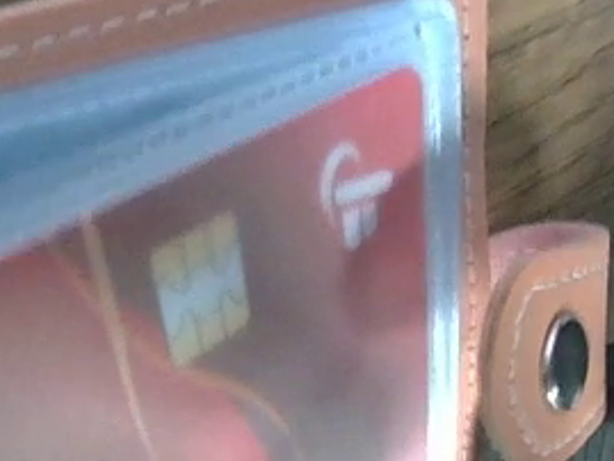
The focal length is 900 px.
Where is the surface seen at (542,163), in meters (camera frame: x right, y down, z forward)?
(0.031, -0.009, 0.117)

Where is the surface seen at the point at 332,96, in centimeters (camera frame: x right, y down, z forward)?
(0.2, -1.1, 8.0)

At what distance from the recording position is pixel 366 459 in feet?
0.314

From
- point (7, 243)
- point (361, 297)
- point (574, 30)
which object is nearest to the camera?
point (7, 243)

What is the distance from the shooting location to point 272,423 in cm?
8.5

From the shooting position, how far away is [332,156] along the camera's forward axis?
81 mm

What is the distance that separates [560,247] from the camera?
0.102 metres

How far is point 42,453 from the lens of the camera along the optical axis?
0.068 meters

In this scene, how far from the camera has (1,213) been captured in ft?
0.208

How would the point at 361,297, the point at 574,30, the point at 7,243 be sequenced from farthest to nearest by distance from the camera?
the point at 574,30, the point at 361,297, the point at 7,243

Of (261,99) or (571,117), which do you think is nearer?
(261,99)

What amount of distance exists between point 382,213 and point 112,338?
0.099 feet

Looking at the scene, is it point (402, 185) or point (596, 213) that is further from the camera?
point (596, 213)

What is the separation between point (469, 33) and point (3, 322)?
0.056 metres

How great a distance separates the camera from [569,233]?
10.6 cm

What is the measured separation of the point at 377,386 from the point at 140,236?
0.114 ft

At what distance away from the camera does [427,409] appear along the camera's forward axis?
0.100 m

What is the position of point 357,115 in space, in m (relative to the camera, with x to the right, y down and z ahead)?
(0.005, -0.010, 0.082)

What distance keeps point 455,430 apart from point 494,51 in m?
0.044

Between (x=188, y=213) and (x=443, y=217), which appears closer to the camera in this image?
(x=188, y=213)

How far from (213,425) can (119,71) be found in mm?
32

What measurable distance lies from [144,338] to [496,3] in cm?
5.7

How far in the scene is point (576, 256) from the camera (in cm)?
10.3
